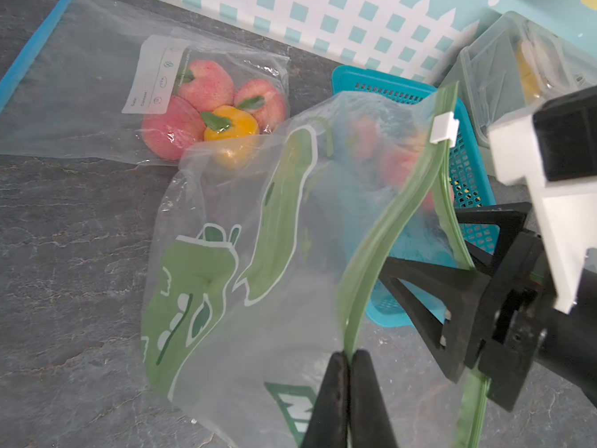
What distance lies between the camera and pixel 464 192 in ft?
1.565

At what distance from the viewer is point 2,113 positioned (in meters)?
0.395

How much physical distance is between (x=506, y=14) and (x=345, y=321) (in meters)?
0.649

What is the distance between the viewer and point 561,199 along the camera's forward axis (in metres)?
0.108

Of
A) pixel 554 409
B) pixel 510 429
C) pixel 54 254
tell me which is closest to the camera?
pixel 54 254

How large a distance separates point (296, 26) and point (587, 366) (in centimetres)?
62.9

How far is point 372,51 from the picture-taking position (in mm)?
602

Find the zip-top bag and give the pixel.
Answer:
(241, 244)

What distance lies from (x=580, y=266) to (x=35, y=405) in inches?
17.31

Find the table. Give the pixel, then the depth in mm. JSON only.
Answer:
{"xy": [34, 244], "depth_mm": 367}

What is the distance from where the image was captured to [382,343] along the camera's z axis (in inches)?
16.68

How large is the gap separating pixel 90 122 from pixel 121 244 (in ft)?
0.514

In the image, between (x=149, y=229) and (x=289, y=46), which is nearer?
(x=149, y=229)

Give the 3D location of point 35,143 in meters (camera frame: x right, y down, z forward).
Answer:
(-0.295, -0.088, 0.394)

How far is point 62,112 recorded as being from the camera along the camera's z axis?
412 mm

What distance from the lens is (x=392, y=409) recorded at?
0.400 metres

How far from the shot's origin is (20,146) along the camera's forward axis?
389 millimetres

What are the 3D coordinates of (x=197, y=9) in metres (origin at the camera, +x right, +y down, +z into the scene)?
(-0.178, -0.365, 0.554)

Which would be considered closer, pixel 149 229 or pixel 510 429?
pixel 149 229
